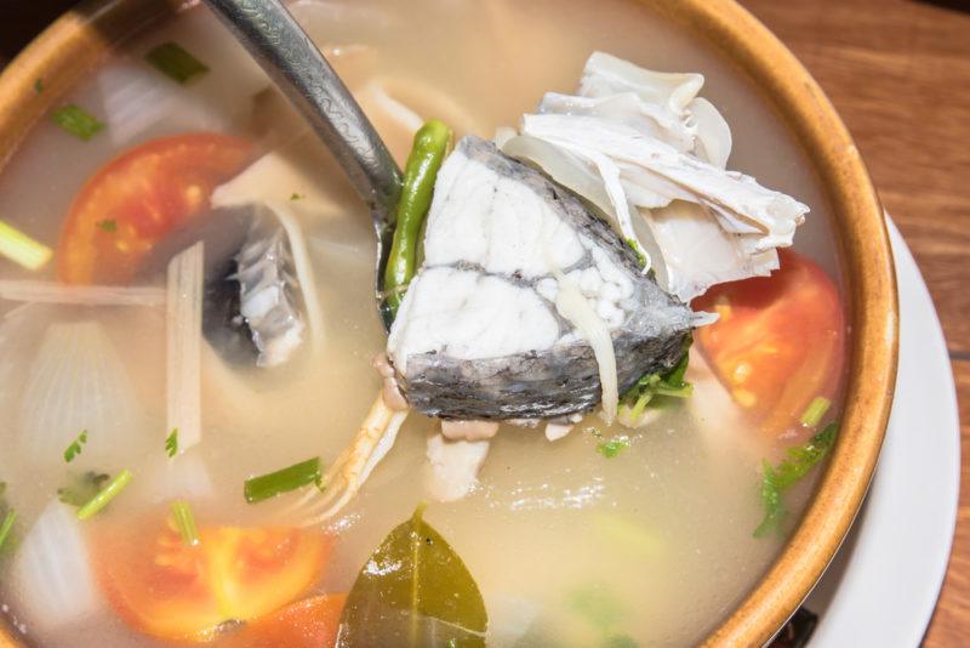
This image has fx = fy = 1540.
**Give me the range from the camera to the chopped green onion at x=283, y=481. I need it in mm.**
around 350mm

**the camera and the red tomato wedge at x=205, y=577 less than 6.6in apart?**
no

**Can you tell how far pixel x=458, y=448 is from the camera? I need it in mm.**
around 348mm

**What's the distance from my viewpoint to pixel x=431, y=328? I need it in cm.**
around 33.3cm

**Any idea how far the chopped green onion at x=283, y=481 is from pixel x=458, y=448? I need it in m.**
around 0.041m

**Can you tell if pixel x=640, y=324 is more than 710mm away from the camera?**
no

